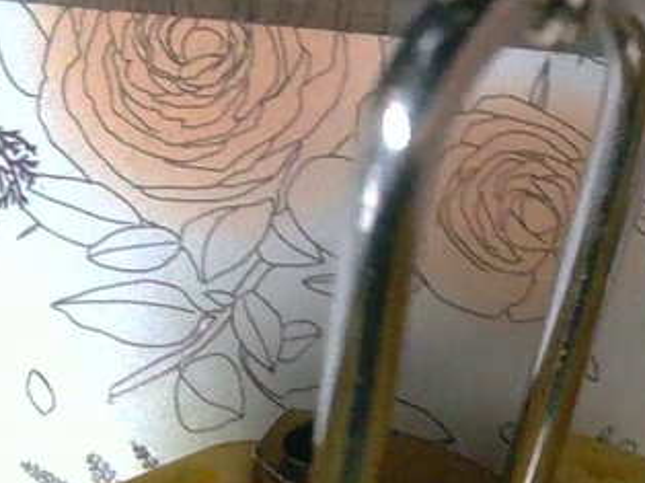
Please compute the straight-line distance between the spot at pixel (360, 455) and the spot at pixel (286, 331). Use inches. That's roughly 1.4in.
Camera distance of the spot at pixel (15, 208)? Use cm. Somewhere near 10.0cm.
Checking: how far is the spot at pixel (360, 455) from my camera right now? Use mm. It's roughly 63mm from the lens.
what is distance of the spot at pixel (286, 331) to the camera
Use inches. Somewhere near 3.9in.
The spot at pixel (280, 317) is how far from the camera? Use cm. Approximately 9.8cm.
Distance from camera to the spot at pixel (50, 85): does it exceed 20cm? nope
